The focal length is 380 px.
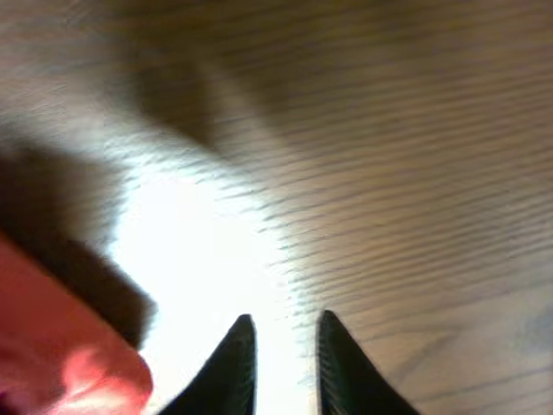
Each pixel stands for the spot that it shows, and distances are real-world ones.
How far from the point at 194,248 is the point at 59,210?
0.151 feet

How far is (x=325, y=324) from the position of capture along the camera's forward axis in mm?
86

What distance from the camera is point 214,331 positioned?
0.16 meters

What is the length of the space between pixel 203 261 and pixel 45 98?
0.07 metres

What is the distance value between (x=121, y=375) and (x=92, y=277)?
0.04 m

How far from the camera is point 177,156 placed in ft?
0.41

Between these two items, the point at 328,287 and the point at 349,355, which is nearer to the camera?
the point at 349,355

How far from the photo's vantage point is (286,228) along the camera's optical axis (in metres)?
0.14

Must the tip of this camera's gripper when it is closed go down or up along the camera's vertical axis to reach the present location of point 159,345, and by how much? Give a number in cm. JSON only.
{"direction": "down", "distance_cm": 2.2}

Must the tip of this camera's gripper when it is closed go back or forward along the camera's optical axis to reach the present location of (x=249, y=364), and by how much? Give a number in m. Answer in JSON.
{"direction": "back", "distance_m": 0.019}

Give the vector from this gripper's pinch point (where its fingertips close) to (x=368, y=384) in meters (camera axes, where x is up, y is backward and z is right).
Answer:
(0.006, 0.035, 0.013)

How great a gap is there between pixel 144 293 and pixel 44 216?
4.4 centimetres

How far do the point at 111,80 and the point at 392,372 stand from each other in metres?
0.18

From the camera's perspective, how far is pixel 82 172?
0.394ft

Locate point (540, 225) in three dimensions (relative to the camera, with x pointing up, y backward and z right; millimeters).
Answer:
(-8, -170, 123)

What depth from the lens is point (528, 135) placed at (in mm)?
148

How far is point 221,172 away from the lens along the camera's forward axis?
129mm

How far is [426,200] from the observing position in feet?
0.50

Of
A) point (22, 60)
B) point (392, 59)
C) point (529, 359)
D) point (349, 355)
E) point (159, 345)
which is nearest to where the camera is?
point (349, 355)

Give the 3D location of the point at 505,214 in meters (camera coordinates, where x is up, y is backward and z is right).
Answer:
(-0.003, -0.163, 0.102)

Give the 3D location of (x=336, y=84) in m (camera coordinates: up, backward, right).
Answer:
(0.041, -0.125, 0.020)

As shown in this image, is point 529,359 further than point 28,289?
Yes

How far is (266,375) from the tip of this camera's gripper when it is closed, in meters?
0.09

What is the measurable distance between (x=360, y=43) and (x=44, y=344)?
139mm

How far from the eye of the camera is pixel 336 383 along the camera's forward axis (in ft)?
0.21

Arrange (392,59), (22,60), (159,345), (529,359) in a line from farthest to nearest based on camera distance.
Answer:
(529,359) → (159,345) → (392,59) → (22,60)

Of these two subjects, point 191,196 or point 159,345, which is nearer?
point 191,196
